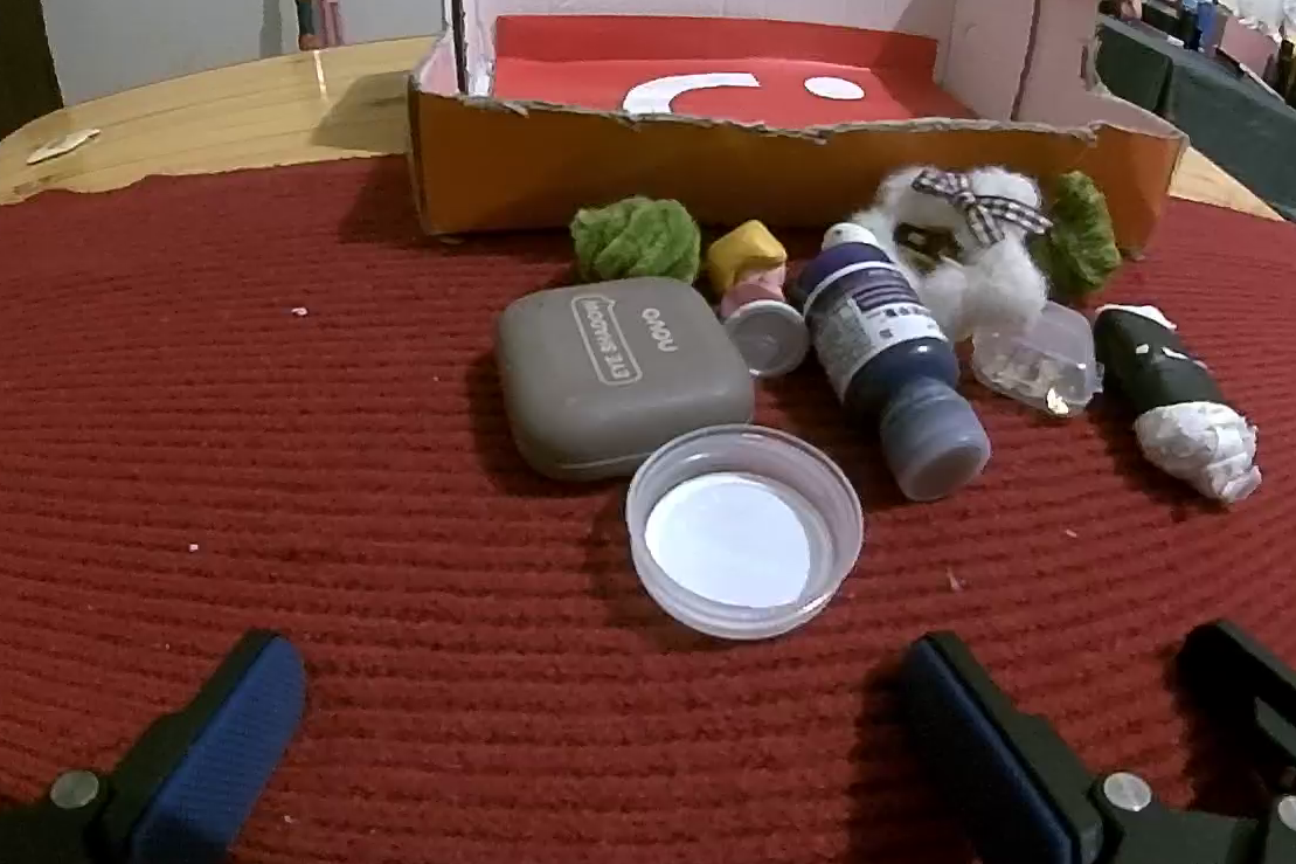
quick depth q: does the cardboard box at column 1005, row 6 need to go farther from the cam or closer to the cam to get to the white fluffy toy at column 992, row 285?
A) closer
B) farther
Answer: A) closer
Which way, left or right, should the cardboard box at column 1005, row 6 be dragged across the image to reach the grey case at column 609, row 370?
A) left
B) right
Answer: A) left
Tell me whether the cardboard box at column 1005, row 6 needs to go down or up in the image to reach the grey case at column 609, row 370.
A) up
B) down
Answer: B) down
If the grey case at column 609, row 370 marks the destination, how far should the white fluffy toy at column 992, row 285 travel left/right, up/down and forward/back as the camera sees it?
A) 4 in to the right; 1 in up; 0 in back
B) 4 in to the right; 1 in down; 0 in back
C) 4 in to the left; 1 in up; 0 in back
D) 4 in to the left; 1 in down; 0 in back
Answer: D) 4 in to the left; 1 in down; 0 in back
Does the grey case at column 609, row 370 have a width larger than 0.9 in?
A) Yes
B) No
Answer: A) Yes
